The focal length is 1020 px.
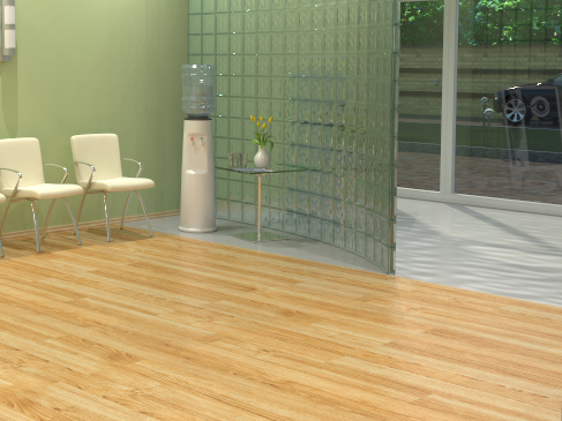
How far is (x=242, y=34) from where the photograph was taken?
9523mm

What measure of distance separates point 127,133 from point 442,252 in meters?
3.15

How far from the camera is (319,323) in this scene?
6.15m

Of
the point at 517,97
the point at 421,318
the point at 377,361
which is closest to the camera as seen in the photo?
the point at 377,361

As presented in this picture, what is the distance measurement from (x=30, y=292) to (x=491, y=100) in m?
5.96

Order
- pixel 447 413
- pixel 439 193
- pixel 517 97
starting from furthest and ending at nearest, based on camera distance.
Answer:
pixel 439 193, pixel 517 97, pixel 447 413

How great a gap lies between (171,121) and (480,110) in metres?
3.34

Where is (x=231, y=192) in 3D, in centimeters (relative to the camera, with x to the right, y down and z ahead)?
(-48, -18, 985)

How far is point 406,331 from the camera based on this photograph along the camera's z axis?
6.02 metres

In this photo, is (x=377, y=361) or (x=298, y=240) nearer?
(x=377, y=361)

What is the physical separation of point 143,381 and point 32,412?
0.65m

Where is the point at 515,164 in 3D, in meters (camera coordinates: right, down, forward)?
(2.40, -0.49, 10.87)

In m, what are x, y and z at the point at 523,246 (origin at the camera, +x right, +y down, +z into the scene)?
(2.01, 0.29, 8.85)

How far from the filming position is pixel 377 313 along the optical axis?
644cm

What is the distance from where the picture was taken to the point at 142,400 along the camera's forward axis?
4688 millimetres

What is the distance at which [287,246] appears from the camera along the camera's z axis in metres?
8.63

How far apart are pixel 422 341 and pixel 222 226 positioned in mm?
4021

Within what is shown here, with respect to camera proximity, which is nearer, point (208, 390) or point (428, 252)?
point (208, 390)

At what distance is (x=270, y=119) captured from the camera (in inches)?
346

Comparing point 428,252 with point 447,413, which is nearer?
point 447,413

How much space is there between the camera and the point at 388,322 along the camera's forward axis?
6219 mm

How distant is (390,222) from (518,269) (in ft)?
3.55

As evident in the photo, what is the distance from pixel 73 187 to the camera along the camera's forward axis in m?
8.35
